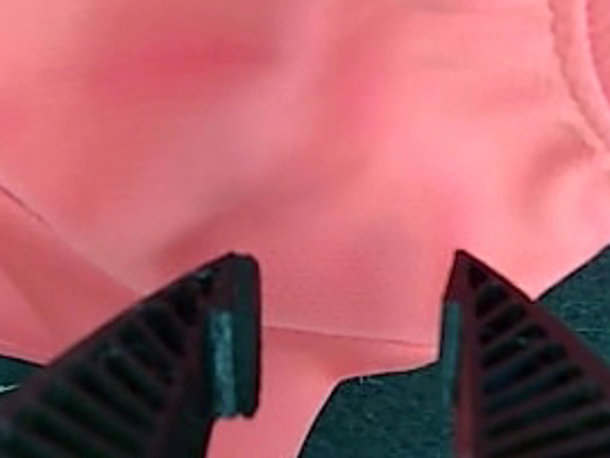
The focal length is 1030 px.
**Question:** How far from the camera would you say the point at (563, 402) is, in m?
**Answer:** 0.101 m.

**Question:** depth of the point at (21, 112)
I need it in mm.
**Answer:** 158 mm.

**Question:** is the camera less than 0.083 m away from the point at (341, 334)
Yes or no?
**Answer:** No.

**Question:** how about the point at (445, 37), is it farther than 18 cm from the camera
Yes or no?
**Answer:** No.

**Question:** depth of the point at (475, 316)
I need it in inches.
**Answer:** 4.6 in.

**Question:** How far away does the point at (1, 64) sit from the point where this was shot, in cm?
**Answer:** 15.3 cm.

